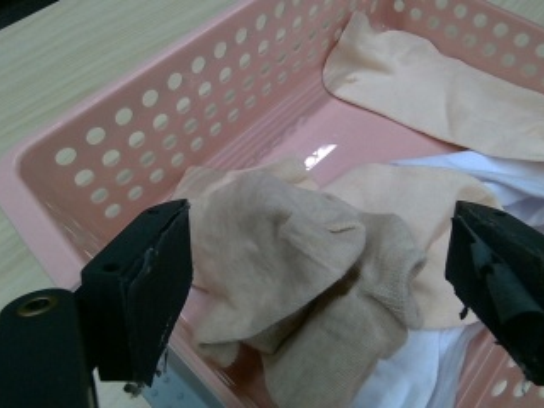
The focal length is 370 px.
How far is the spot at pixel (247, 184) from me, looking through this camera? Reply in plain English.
The estimated depth of the spot at pixel (247, 184) from the camera is 15.6 centimeters.
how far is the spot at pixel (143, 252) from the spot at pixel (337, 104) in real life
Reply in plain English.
As the crow flies, the spot at pixel (337, 104) to the spot at pixel (143, 252) is 21.3 centimeters.
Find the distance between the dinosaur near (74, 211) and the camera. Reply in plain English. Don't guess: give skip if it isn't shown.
skip
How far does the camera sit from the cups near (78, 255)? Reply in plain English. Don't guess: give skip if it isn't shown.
skip
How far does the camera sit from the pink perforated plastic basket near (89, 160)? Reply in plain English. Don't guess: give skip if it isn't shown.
Along the camera's viewing axis, the pink perforated plastic basket near (89, 160) is 17.0 centimeters out.
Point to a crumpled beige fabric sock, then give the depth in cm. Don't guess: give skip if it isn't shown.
(301, 262), 13.2 centimeters
